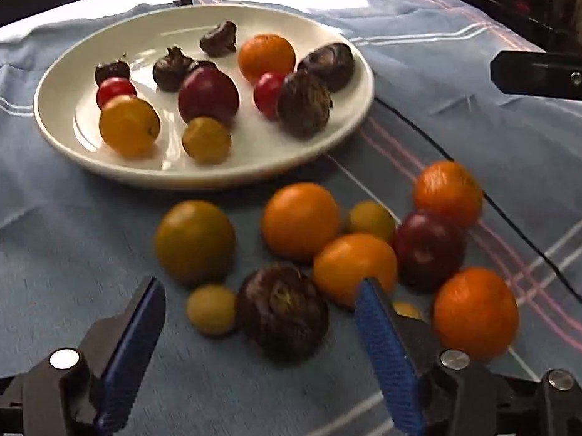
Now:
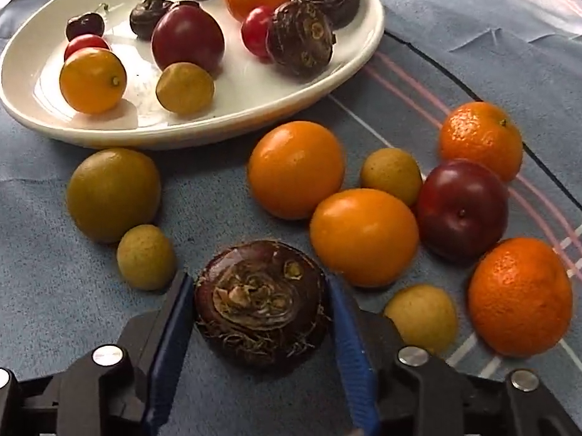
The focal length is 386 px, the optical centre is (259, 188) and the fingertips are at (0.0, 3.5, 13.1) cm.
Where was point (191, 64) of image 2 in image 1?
[211, 119]
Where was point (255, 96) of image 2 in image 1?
[264, 150]
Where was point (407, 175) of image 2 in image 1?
[385, 222]
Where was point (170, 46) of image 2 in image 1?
[194, 101]
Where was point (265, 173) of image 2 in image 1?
[276, 222]
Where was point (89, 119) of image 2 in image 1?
[124, 159]
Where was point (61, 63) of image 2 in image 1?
[94, 105]
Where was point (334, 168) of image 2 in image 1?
[331, 217]
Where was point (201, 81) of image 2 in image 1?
[222, 135]
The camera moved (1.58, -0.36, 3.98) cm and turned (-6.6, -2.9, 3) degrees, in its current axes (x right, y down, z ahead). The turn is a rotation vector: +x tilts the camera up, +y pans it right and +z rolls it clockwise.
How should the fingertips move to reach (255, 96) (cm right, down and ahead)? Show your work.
Match in image 1: (264, 150)
Lens distortion: small
Without the rotation = (264, 150) rotated by (6.6, 2.9, -3) degrees = (281, 104)
Shift in x = 281 - 255 = 26 px
Pixels from centre = 281 - 259 = 22 px
Depth = (focal length · move right - pixels from centre · move ahead) / shift = (386 · 1.58 - 22 · 3.98) / 26 = (609.88 - 87.56) / 26 = 522.32 / 26 = 20.1 cm
Right of the camera = (x - centre x) · depth / focal length = (255 - 259) · 20.1 / 386 = -0.2 cm
Down from the camera = (y - centre y) · depth / focal length = (96 - 188) · 20.1 / 386 = -4.8 cm
From the fingertips = (right, down, depth) - fingertips = (-0.2, -4.8, 20.1) - (0.0, 3.5, 13.1) = (-0.2, -8.3, 7.0) cm
Between the fingers? no
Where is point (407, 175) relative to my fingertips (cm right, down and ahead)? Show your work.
Match in image 1: (385, 222)
Lens distortion: small
Without the rotation = (385, 222) rotated by (6.6, 2.9, -3) degrees = (407, 170)
Shift in y = 170 - 175 = -5 px, too small to triangulate
Depth by eye ≈ 14.3 cm
Right of the camera ≈ 5.8 cm
Down from the camera ≈ -0.5 cm
From the fingertips = (right, down, depth) - fingertips = (5.8, -0.5, 14.3) - (0.0, 3.5, 13.1) = (5.8, -4.0, 1.2) cm
Between the fingers? no
